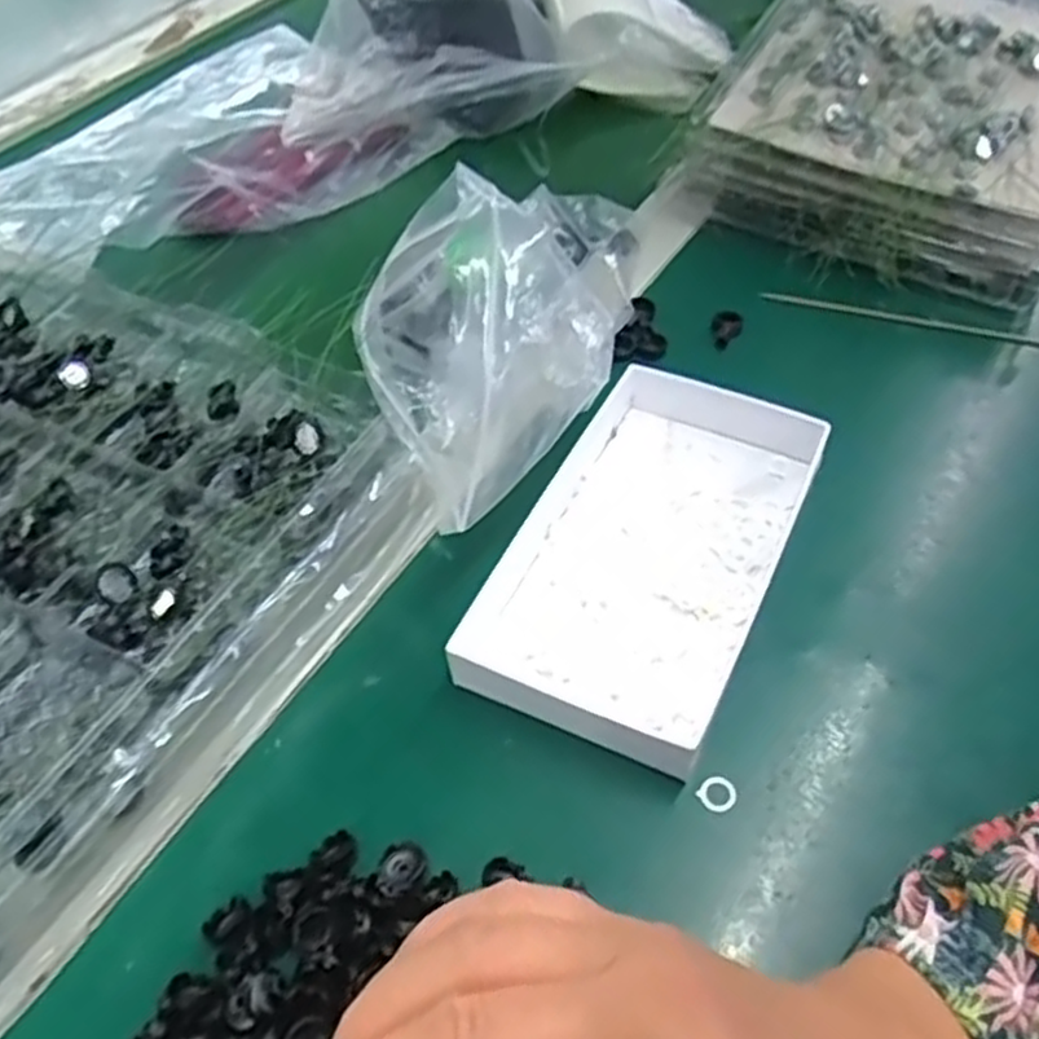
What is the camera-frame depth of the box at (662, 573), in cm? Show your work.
Edge pixels: (704, 381), (557, 728)
Actual size parallel to the image plane ≈ 15.8 cm
Apparent size = √((704 - 557)² + (728 - 381)²) = 377 px
Focal length ≈ 920 px
Depth = focal length · actual size / apparent size = 920 · 15.8 / 377 = 38.6 cm
